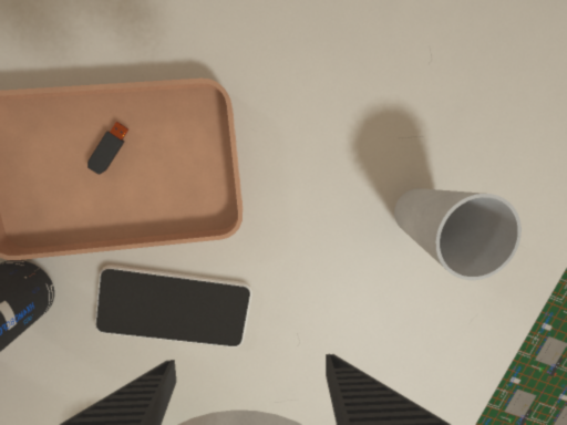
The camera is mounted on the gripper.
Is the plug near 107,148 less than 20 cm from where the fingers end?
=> nope
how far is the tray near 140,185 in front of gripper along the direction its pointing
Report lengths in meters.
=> 0.220
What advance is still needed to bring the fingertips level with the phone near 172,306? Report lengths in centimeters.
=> 21.6
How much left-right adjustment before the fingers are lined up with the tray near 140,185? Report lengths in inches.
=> left: 4.7
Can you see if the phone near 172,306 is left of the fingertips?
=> yep
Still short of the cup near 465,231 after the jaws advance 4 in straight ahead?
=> yep
